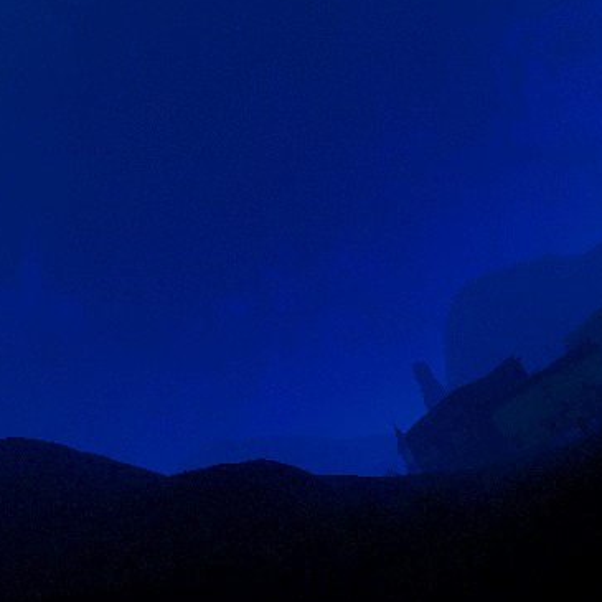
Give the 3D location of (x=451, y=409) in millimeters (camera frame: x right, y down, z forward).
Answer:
(18396, 13193, 61900)

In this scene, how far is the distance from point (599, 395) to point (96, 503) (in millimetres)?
47837

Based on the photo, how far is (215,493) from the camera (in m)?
28.4

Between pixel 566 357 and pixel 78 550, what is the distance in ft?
177

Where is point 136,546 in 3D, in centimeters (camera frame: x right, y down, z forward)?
(-731, 1094, 2353)

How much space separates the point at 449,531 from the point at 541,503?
4.24m

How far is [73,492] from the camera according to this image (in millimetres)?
35417

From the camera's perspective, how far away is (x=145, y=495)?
30.4 metres

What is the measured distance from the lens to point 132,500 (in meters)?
29.9

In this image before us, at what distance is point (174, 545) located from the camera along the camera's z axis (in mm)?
22919

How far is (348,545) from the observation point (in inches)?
752

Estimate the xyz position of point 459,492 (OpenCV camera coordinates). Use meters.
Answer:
(10.51, 12.68, 32.78)

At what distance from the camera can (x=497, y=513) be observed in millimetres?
20325

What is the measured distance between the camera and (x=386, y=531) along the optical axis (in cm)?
1956

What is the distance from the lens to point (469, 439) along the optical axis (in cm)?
5992

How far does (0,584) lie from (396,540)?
1628 centimetres

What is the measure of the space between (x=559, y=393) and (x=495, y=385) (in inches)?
510
